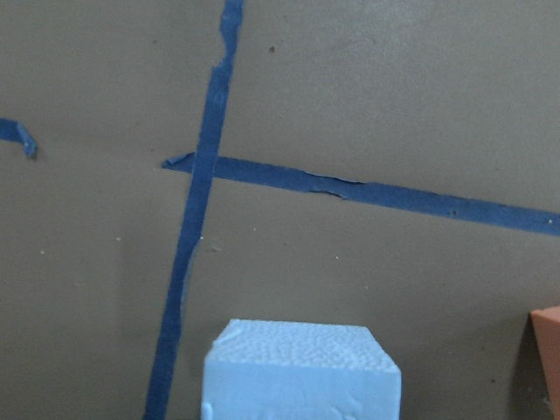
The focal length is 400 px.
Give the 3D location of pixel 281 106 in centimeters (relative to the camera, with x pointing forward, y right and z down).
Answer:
(18.4, 0.0, -4.7)

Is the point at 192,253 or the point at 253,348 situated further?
the point at 192,253

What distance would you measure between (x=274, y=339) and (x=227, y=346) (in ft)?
0.06

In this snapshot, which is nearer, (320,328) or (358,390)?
(358,390)

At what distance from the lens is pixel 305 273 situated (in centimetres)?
18.1

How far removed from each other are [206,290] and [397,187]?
0.320 ft

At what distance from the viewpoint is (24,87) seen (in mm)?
190

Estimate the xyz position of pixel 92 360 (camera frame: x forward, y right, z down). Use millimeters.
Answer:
(183, -86, 69)

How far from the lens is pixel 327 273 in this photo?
180 millimetres

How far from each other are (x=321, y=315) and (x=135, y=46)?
0.492ft

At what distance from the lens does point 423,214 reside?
0.18 meters

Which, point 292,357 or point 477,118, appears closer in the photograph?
point 292,357

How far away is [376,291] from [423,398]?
0.05m

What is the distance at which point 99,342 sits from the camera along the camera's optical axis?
0.602 ft

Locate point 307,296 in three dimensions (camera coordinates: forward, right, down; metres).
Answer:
(0.180, 0.012, 0.039)

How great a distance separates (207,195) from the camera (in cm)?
18.4

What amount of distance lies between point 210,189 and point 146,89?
0.06m

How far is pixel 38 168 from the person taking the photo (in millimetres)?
188

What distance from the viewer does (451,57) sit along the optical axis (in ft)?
0.59

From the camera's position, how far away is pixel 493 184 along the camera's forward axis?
178 mm

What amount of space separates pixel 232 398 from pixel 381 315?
0.08 metres
